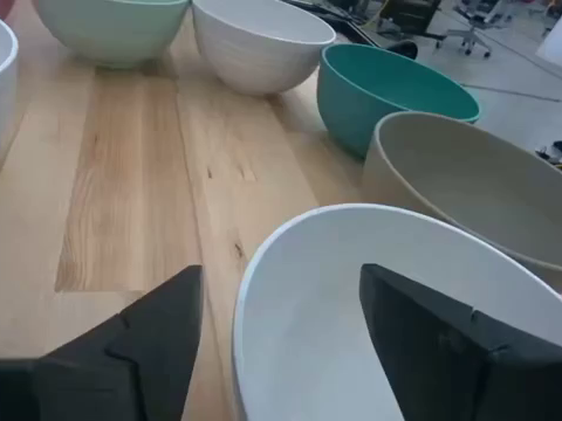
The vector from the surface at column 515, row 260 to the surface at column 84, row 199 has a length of twenty-four centimetres.
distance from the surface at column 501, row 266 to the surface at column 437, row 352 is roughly thirteen centimetres
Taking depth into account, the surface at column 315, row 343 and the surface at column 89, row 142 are twenty-two centimetres apart.
